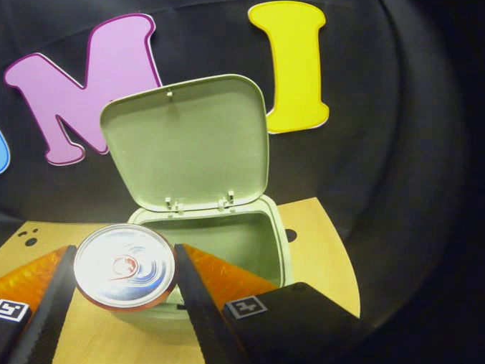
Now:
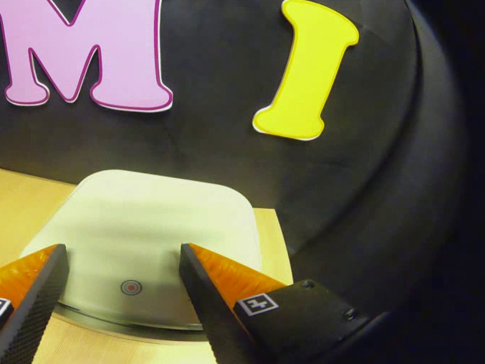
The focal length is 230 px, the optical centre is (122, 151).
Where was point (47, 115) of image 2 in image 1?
[87, 169]
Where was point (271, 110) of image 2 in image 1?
[276, 112]
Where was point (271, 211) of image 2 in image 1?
[314, 199]
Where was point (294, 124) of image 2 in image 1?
[302, 116]
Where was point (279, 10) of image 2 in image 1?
[248, 20]
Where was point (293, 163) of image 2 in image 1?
[318, 148]
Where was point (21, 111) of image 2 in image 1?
[63, 170]
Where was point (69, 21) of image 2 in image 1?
[82, 85]
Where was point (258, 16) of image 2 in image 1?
[234, 32]
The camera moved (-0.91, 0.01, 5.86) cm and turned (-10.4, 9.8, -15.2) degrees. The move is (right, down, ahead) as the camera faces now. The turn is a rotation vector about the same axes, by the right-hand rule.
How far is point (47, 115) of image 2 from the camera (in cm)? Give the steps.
In image 1: (87, 169)
Lens distortion: too large to triangulate
Estimated depth: about 47.3 cm
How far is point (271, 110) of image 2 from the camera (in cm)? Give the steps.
In image 1: (276, 112)
Lens distortion: too large to triangulate
Estimated depth: about 34.1 cm
